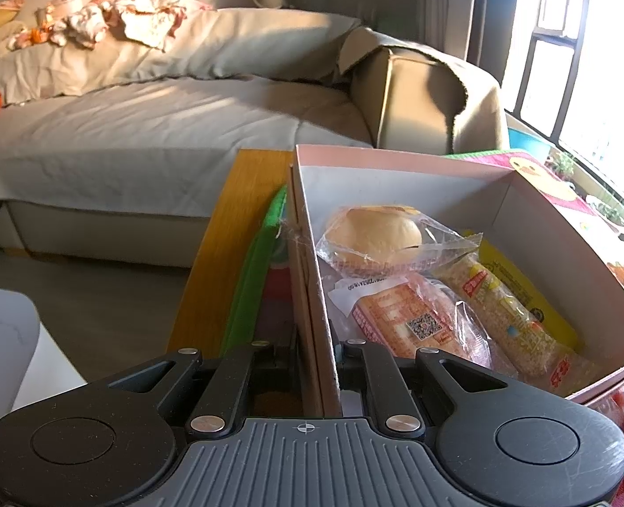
> Need depth of the point at (556, 349) from the camera. Measure in centimeters.
Approx. 15.8 cm
> The wrapped biscuit pack at (405, 322) or the wrapped bun at (374, 234), farther from camera?
The wrapped bun
> If you stretched a string from the point at (73, 54) straight to the point at (545, 266), how long would it be, in centimeters?
Approx. 159.8 cm
